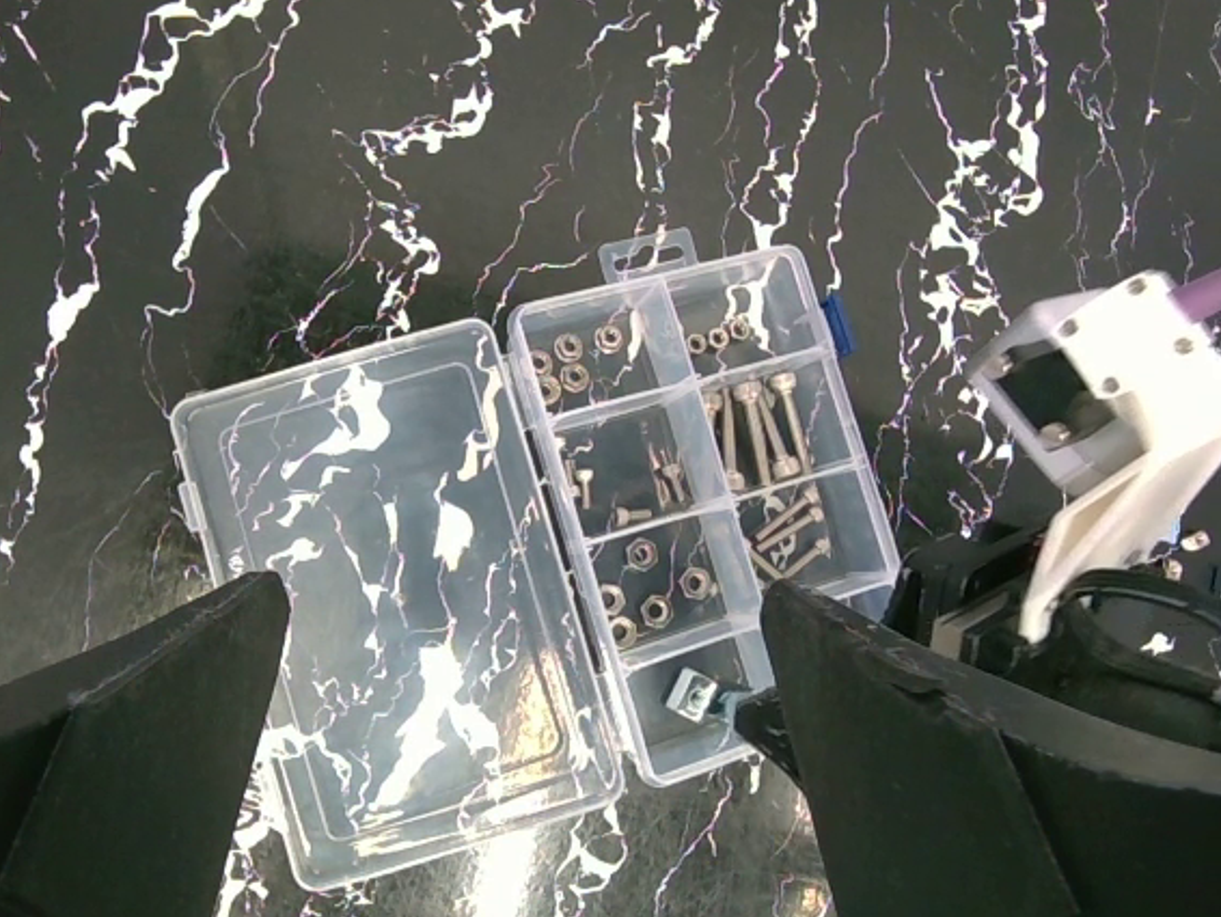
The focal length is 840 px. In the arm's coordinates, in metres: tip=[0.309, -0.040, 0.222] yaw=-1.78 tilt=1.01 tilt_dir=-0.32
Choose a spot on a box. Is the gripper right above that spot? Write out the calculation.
Box: pixel (449, 713)
Going straight down, the gripper lands at: (438, 606)
Offset right in the picture ≈ 0.006 m
Offset up in the picture ≈ -0.044 m
Picture right, in the arm's axes = (cos(yaw), sin(yaw)) = (cos(-1.78), sin(-1.78)) = (-0.208, -0.978)
Picture up, in the arm's axes = (-sin(yaw), cos(yaw)) = (0.978, -0.208)
Move = offset right × picture right + offset up × picture up = 0.006 × (-0.208, -0.978) + (-0.044) × (0.978, -0.208) = (-0.044, 0.003) m
Target = tip + move = (0.309, -0.040) + (-0.044, 0.003) = (0.265, -0.037) m
Distance to move = √((-0.044)² + 0.003²) = 0.044 m
Lined up (within 0.02 m)? 0.044 ≥ 0.02, so no
